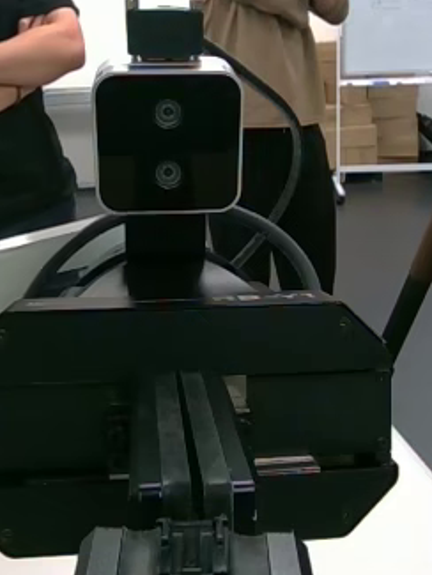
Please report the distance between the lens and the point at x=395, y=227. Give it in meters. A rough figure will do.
4.0
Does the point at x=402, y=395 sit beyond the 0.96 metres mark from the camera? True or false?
True
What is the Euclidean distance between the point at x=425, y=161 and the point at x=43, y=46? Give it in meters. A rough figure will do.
4.1
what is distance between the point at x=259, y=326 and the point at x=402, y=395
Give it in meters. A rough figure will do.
2.3
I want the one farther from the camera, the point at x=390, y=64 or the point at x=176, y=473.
point at x=390, y=64
